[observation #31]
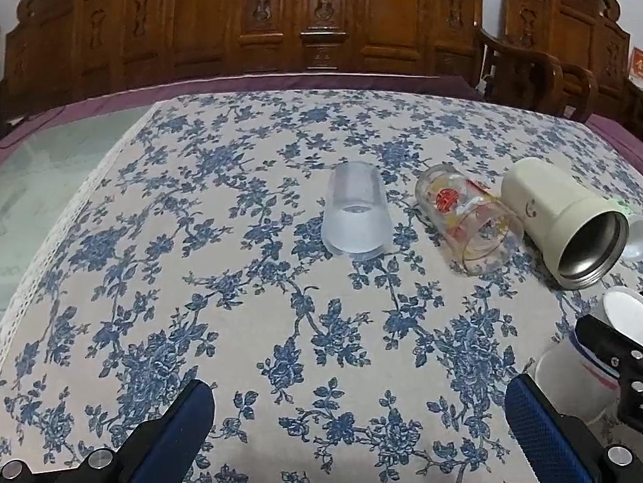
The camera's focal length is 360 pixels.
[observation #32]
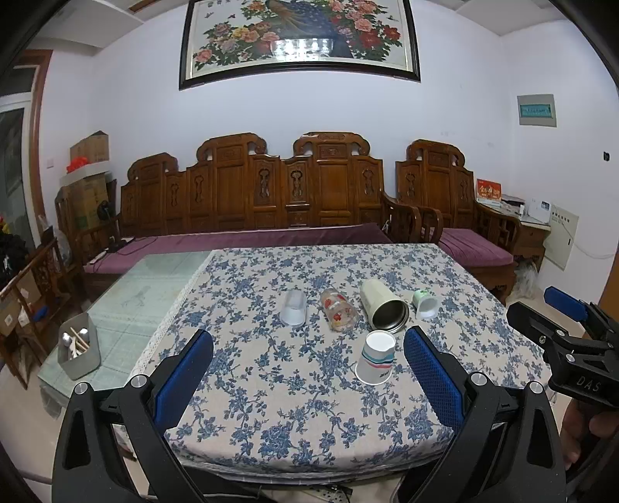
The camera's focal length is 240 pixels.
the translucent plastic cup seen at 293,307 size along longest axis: 10 cm
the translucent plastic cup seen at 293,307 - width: 6 cm
